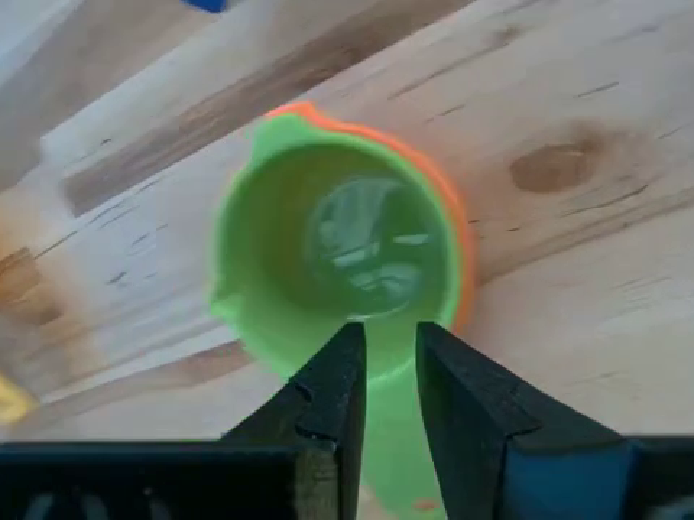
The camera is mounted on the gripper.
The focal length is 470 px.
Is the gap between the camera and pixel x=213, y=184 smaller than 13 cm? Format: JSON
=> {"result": false}
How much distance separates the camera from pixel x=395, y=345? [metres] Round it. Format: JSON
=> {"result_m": 0.17}
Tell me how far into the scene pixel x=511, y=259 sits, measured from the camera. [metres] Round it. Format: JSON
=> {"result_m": 0.18}
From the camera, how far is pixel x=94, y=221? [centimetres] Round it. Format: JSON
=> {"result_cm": 24}
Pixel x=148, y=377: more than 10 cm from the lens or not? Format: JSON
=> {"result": true}
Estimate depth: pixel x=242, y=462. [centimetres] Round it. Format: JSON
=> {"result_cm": 3}
